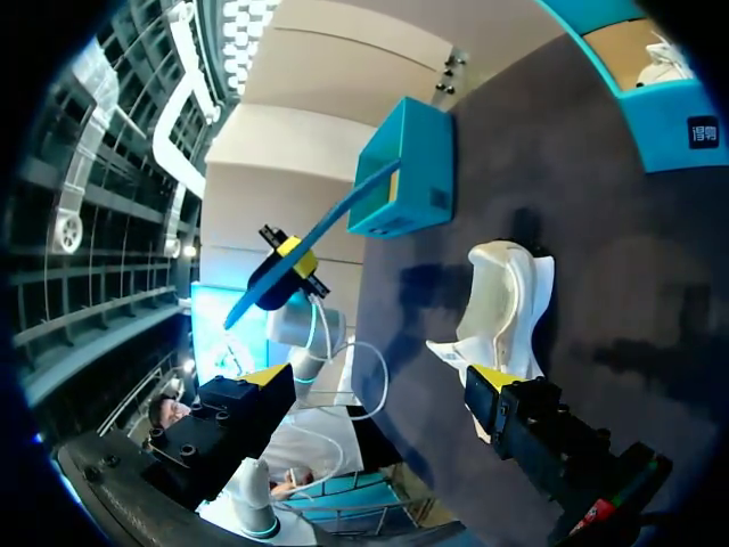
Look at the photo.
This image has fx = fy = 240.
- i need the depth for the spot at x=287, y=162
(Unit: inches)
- 59.9 in.
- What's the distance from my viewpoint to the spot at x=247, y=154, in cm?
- 139.7 cm.
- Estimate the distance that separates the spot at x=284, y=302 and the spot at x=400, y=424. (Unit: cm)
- 49.5 cm.
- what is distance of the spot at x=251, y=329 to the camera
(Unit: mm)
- 1583 mm.
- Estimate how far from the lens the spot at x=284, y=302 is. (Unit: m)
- 0.336 m.
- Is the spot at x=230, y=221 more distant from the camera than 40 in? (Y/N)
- Y.
